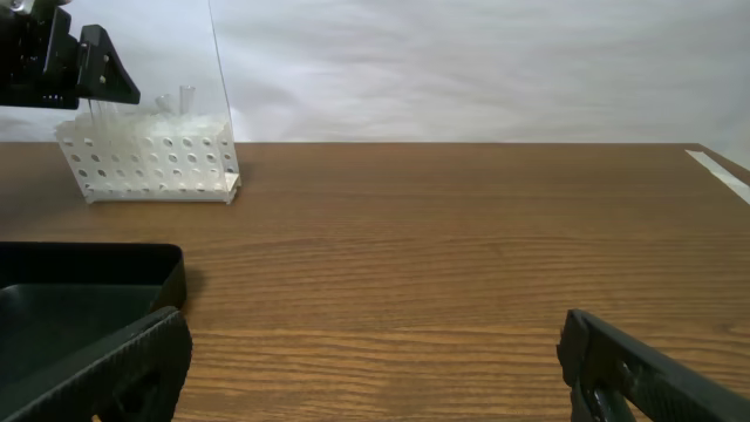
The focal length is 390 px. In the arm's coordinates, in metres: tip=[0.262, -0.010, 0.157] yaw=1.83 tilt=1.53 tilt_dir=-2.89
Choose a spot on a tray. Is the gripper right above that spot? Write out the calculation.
Tray: pixel (70, 298)
Going straight down, the gripper lands: below the picture
Gap right in the picture ≈ -0.265 m
Gap up in the picture ≈ 0.173 m
Picture right, in the arm's axes = (cos(yaw), sin(yaw)) = (cos(1.83), sin(1.83)) = (-0.256, 0.967)
Picture up, in the arm's axes = (-sin(yaw), cos(yaw)) = (-0.967, -0.256)
Move = gap right × picture right + gap up × picture up = -0.265 × (-0.256, 0.967) + 0.173 × (-0.967, -0.256) = (-0.099, -0.301) m
Goal = tip + move = (0.262, -0.010) + (-0.099, -0.301) = (0.163, -0.311) m
Length of the move = √((-0.099)² + (-0.301)²) = 0.317 m
Lined up (within 0.02 m)? 0.317 ≥ 0.02, so no
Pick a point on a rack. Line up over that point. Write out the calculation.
Rack: pixel (148, 167)
Going straight down, the gripper lands: below the picture
Gap right in the picture ≈ -0.263 m
Gap up in the picture ≈ 0.330 m
Picture right, in the arm's axes = (cos(yaw), sin(yaw)) = (cos(1.83), sin(1.83)) = (-0.256, 0.967)
Picture up, in the arm's axes = (-sin(yaw), cos(yaw)) = (-0.967, -0.256)
Move = gap right × picture right + gap up × picture up = -0.263 × (-0.256, 0.967) + 0.330 × (-0.967, -0.256) = (-0.252, -0.339) m
Goal = tip + move = (0.262, -0.010) + (-0.252, -0.339) = (0.010, -0.349) m
Length of the move = √((-0.252)² + (-0.339)²) = 0.422 m
Lined up before moving (within 0.02 m)? 0.422 ≥ 0.02, so no
